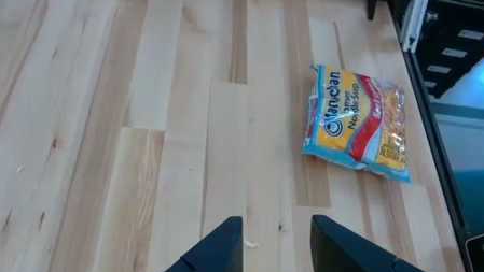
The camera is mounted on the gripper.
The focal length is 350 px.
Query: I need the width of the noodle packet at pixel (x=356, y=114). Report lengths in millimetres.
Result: ~109mm
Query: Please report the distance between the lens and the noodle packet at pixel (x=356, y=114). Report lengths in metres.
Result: ~0.378m
